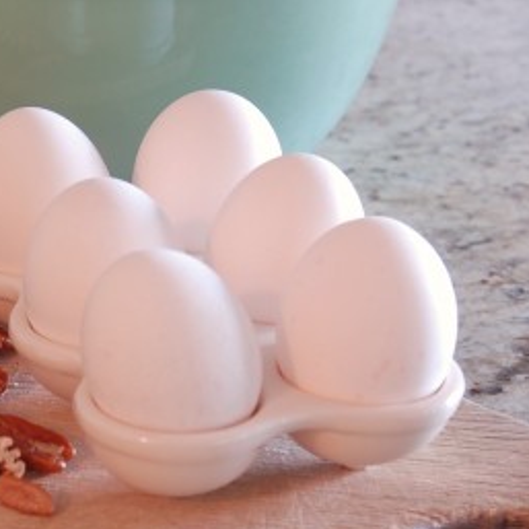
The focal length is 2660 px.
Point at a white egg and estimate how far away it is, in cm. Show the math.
Location: (369, 315)
Opposite edges: (332, 398), (408, 227)
Size in the image = sqrt((408 - 332)^2 + (398 - 227)^2) = 187 px
Real size ≈ 4.8 cm
Depth = focal length * real size / size in the image = 2660 * 4.8 / 187 = 68.3 cm
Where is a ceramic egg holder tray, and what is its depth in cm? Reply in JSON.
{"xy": [190, 445], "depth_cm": 68.3}
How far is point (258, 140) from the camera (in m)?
0.78
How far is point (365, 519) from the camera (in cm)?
69.9
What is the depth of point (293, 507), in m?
0.70
